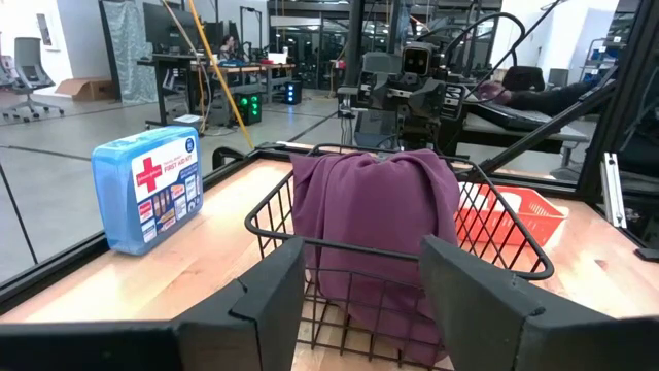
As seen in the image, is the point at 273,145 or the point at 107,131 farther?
the point at 107,131

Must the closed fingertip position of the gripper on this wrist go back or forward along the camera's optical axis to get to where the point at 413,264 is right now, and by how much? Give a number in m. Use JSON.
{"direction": "forward", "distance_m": 0.131}

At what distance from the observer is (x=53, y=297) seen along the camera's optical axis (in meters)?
0.338

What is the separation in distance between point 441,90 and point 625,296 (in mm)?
361

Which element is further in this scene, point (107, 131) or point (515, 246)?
point (107, 131)

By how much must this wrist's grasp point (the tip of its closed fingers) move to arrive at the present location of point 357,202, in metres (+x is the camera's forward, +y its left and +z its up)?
(0.136, -0.009, 0.009)

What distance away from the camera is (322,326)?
0.325 m

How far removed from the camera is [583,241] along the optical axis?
20.66 inches

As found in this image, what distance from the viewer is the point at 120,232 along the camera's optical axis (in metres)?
0.390

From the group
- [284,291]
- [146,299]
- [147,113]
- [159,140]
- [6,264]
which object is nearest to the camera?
[284,291]

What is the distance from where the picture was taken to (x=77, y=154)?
10.543ft

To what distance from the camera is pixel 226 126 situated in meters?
4.782

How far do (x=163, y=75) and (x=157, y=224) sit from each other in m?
4.239

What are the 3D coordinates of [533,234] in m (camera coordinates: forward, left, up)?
(0.484, -0.295, -0.067)

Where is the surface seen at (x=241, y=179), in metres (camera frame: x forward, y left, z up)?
(0.677, 0.185, 0.018)

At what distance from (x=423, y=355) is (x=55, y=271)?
1.280ft

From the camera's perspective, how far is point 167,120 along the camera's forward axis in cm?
434.6

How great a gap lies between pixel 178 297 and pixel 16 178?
3294 mm

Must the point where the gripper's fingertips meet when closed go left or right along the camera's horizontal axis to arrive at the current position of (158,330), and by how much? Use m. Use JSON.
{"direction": "left", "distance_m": 0.028}

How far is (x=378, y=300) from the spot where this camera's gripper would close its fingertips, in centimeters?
17.4

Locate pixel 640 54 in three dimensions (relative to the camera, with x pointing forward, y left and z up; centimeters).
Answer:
(57.8, -54.0, 23.5)

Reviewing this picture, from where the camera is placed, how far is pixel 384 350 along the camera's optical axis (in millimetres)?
301

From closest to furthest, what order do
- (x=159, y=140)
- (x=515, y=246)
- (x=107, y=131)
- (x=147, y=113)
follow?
(x=159, y=140), (x=515, y=246), (x=107, y=131), (x=147, y=113)

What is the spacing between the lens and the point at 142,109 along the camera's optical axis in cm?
516.1

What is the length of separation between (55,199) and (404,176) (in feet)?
9.572

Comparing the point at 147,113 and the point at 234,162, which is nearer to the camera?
the point at 234,162

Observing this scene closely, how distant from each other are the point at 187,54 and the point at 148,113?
132.3 cm
